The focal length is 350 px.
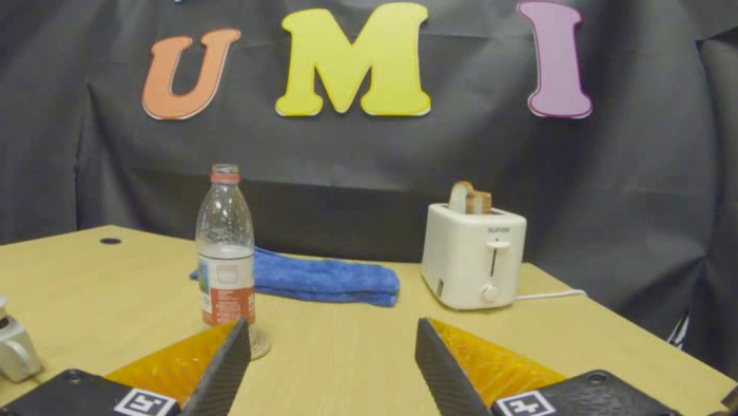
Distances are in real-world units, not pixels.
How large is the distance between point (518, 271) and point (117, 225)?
1096 millimetres

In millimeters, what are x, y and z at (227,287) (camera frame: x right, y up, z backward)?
(-140, -94, -311)

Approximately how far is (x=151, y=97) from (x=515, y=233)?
1.032m

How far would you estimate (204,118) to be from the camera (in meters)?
0.785

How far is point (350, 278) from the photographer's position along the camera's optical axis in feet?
1.885

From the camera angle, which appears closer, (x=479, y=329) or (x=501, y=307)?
(x=479, y=329)

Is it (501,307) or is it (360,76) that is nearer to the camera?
(501,307)

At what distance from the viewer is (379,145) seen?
2.306 ft

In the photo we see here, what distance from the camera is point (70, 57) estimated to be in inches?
29.19

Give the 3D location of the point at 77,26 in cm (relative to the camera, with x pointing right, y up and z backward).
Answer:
(-110.9, 76.1, -73.3)

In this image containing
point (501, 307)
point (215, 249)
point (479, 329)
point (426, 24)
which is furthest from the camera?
point (426, 24)

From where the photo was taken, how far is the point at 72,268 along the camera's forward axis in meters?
0.450

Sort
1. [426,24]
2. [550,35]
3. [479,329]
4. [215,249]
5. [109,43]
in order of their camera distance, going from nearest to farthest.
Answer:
[215,249] < [479,329] < [550,35] < [426,24] < [109,43]

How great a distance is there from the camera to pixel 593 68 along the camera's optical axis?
556mm

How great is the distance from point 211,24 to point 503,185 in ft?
3.156

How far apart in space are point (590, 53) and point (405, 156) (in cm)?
51.4

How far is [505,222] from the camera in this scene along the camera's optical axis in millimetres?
457

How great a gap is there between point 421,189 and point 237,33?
70.7 cm

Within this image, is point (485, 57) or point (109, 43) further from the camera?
point (109, 43)

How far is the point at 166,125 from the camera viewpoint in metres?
0.805

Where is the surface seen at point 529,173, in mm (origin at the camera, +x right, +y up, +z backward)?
(332, 72, -634)

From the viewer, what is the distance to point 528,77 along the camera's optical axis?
0.596m

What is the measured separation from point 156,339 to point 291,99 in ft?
2.104
